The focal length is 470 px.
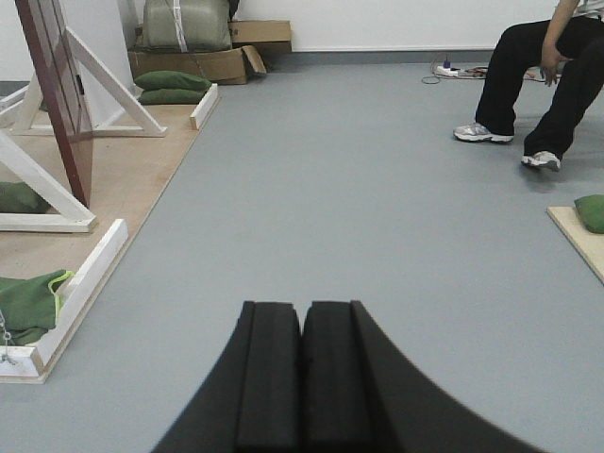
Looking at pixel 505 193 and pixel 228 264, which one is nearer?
pixel 228 264

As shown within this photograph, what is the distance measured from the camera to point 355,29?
12.409 ft

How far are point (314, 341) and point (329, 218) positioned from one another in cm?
173.5

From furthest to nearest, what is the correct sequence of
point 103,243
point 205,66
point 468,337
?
point 205,66
point 103,243
point 468,337

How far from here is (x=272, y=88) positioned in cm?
337.9

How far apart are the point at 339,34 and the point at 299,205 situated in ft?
7.726

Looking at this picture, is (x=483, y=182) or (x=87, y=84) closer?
(x=483, y=182)

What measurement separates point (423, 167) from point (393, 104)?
0.929m

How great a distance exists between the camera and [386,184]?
82.28 inches

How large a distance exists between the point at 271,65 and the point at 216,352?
3.050m

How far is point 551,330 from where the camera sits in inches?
52.56

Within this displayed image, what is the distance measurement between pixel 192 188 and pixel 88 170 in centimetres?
46.3

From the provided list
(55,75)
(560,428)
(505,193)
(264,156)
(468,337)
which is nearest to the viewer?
(560,428)

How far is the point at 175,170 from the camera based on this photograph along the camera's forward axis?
7.320ft

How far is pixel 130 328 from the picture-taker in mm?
1358

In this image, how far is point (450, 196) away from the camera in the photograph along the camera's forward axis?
6.511 feet

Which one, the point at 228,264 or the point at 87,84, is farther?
the point at 87,84

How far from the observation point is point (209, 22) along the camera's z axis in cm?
327.9

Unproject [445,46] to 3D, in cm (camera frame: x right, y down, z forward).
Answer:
(116.5, -133.2, 382.4)

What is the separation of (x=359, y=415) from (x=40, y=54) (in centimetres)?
180.3

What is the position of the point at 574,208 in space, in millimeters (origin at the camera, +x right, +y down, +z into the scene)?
(1083, -10, 1881)

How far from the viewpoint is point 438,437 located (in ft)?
0.275

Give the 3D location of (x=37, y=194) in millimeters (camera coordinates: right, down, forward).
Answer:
(-1046, -62, 1864)
